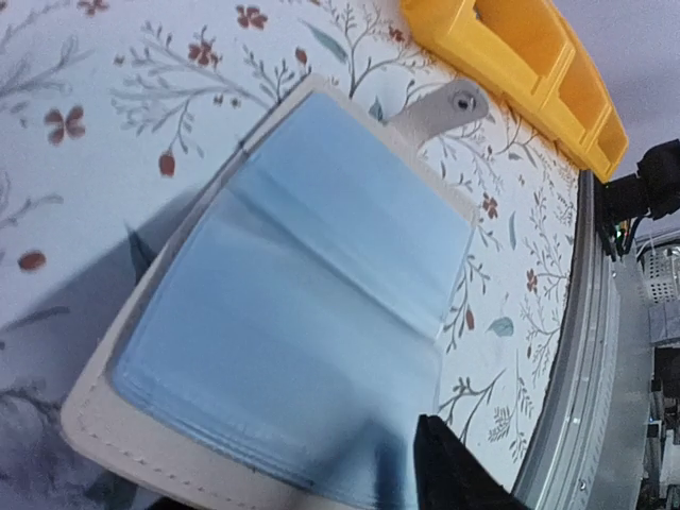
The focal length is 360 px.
Prompt: Compare the depth of pixel (553, 185) and pixel (337, 435). Which is farther?
Response: Pixel (553, 185)

Prompt: I want to know how far pixel (234, 260) is from the camera. (in inches) A rough figure will do. Say it as you would aloud.
Response: Four inches

Prompt: Compute the depth of pixel (257, 20) in camera coordinates. (in inches) A rough figure will do. Say it as you would aloud.
Response: Five inches

